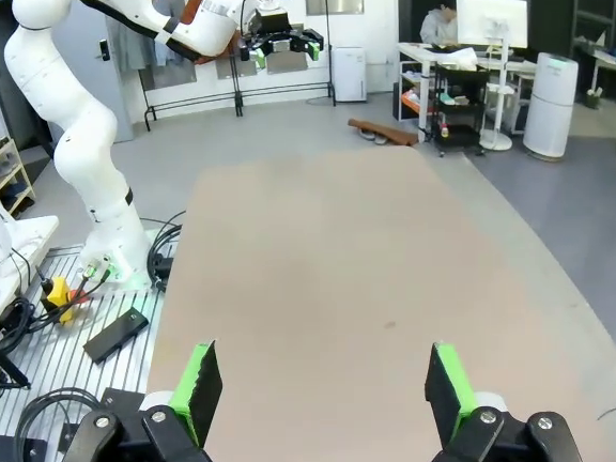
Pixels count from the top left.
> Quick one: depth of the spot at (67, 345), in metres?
0.714 metres.
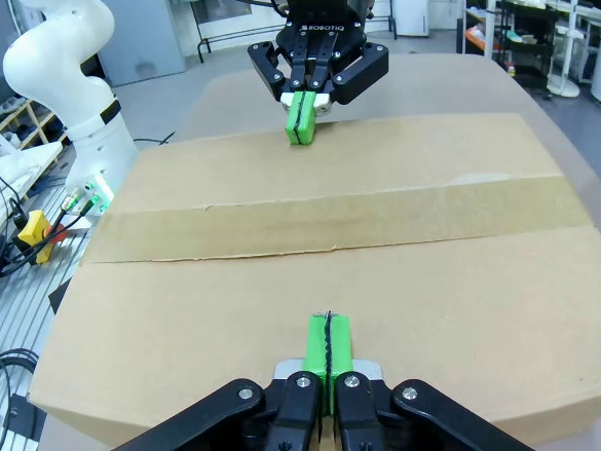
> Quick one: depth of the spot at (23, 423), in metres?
0.365 metres.
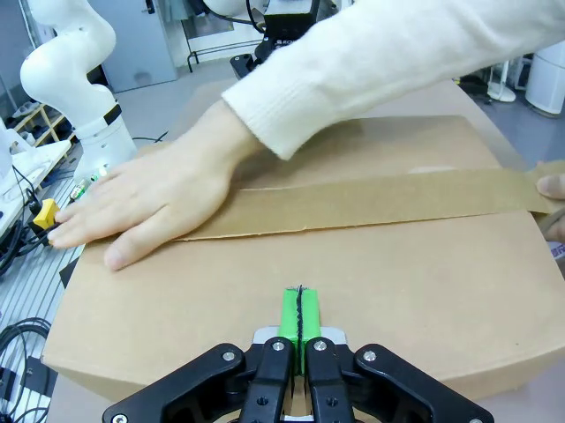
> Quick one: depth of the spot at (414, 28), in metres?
0.188 metres.
